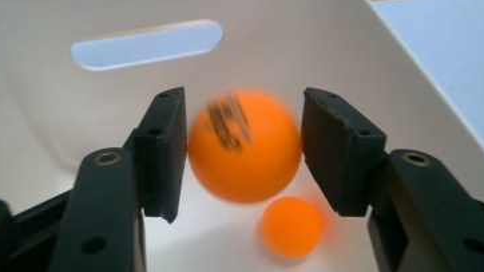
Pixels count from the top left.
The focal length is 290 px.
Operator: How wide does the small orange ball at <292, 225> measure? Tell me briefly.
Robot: I'd estimate 4.0 cm.
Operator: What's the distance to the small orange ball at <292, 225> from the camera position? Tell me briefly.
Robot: Looks like 19.3 cm.
